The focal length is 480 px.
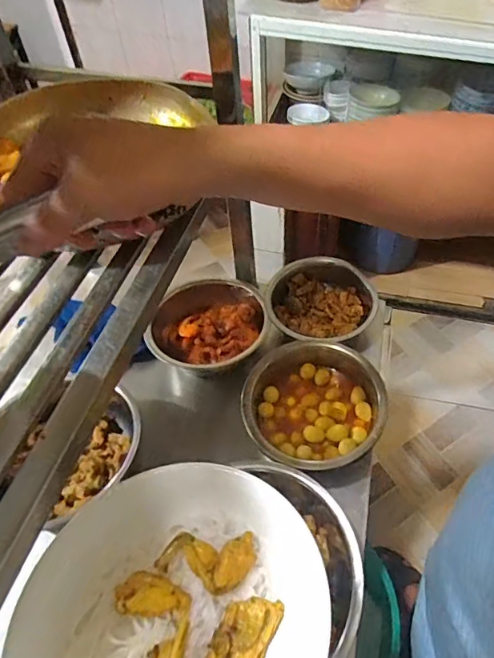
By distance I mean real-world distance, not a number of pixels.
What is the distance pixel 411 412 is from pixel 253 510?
1190 millimetres

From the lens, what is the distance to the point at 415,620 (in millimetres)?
501

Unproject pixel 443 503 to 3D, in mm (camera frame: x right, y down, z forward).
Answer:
(563, 489, 1308)

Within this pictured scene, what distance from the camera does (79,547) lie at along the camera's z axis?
1.242 feet

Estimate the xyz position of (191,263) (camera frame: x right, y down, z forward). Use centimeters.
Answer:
(-18.4, -24.2, 174.3)

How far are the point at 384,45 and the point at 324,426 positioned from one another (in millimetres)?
1117

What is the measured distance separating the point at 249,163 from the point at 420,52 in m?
1.218

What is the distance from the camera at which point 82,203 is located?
282mm

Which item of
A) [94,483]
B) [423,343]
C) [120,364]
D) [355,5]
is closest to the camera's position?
[94,483]

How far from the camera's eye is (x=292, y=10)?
4.384 ft

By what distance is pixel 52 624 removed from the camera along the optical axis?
1.153 ft

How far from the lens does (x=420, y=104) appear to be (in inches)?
56.21

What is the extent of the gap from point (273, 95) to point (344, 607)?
1678mm

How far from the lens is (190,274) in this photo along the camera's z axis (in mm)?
1741

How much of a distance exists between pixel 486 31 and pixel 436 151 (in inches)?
48.64

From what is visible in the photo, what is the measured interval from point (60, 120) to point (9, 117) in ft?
1.244

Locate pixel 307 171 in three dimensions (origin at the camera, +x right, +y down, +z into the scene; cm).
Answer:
(4.0, -10.2, 29.8)

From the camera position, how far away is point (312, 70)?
168.1 centimetres

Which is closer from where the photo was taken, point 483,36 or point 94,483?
point 94,483

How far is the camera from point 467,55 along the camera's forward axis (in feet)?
3.868

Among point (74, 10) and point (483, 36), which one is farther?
point (74, 10)

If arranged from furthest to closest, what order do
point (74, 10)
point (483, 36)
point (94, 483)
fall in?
point (74, 10) → point (483, 36) → point (94, 483)

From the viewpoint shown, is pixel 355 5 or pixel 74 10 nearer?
pixel 355 5
